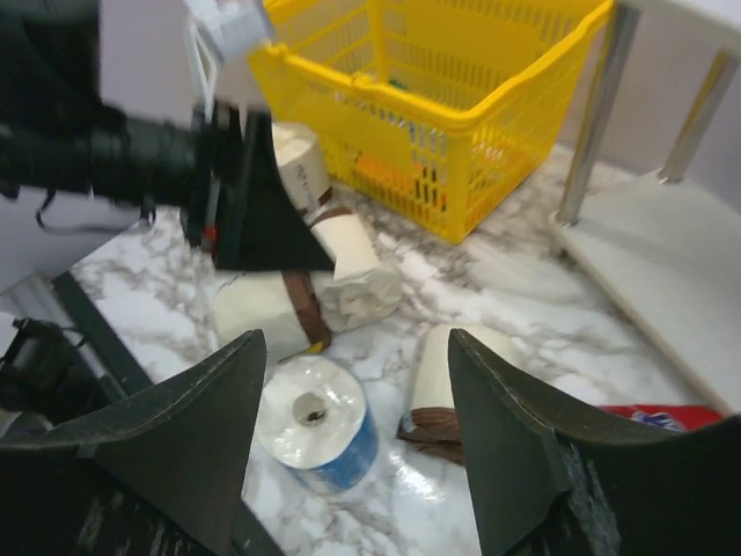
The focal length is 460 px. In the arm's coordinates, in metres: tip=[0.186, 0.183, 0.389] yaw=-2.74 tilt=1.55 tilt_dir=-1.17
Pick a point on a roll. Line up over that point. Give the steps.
Roll: at (315, 425)
Where the gripper would land: (416, 541)
Offset right in the image ≈ -0.084 m
Offset up in the image ≈ 0.082 m
Image right, in the arm's axes = (cos(yaw), sin(yaw)) = (cos(-2.74), sin(-2.74)) = (-0.920, -0.391)
Image up, in the arm's axes = (-sin(yaw), cos(yaw)) = (0.391, -0.920)
Move = offset right · image right + offset up · image up = -0.084 · (-0.920, -0.391) + 0.082 · (0.391, -0.920) = (0.109, -0.043) m
Target = tip + move = (0.186, 0.183) + (0.109, -0.043) = (0.295, 0.140) m
Length of the move = √(0.109² + (-0.043)²) = 0.117 m
Lined up to begin with (within 0.02 m)? 0.117 ≥ 0.02, so no
